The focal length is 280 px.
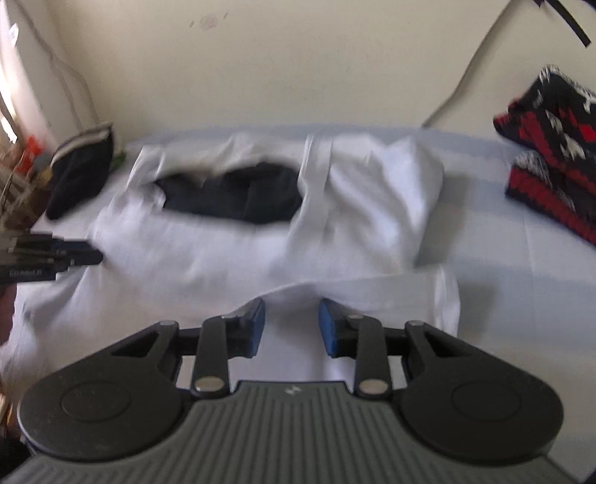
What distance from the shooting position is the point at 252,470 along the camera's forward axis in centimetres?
3.6

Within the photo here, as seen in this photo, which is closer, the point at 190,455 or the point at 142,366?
the point at 190,455

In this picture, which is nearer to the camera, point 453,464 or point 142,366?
point 453,464

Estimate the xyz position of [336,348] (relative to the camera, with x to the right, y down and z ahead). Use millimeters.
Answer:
(12, 32, 90)

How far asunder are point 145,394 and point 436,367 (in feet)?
0.23

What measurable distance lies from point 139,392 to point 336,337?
63 mm

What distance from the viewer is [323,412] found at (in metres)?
0.05

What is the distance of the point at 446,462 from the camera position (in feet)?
0.11

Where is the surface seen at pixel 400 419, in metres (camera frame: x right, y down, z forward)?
(0.020, 0.035, 0.047)

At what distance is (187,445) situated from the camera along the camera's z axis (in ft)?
0.13

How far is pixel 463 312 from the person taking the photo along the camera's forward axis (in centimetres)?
13.9

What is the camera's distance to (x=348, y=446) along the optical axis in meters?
0.04

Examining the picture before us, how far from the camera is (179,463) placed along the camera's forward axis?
3.4 cm

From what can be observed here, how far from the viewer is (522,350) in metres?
0.12

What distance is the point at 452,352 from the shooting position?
0.236 ft

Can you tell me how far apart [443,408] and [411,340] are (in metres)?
0.04

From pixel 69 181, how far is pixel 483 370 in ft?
1.88

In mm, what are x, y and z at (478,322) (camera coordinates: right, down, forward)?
(102, 41, 134)
